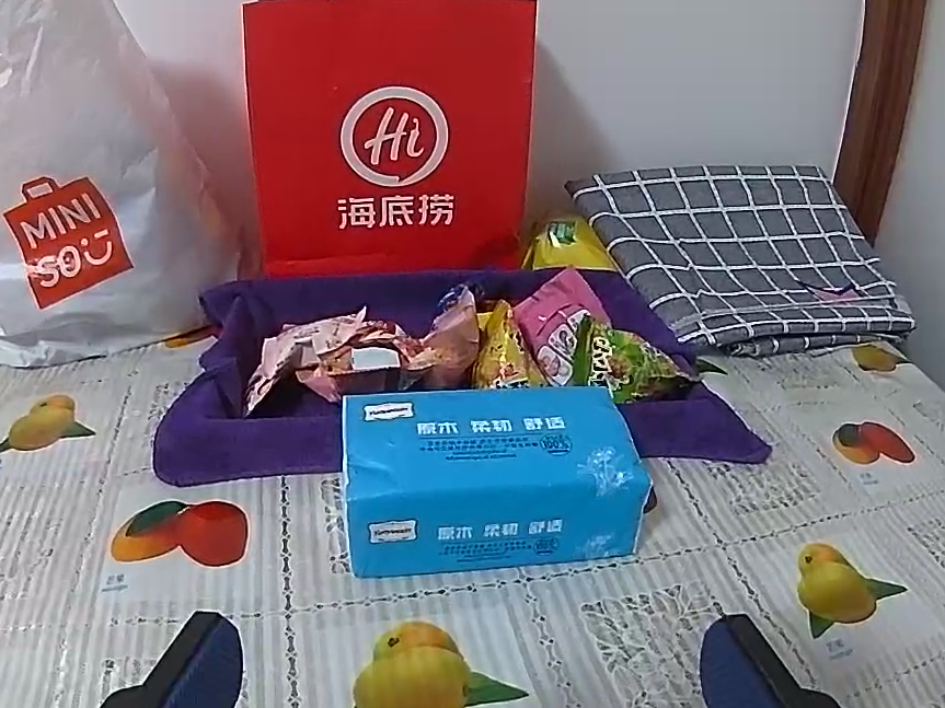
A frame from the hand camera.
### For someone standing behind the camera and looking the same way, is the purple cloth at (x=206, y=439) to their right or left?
Left.

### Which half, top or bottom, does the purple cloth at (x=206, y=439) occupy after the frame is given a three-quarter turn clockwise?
Bottom.

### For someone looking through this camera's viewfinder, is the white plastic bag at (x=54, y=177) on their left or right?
Left.

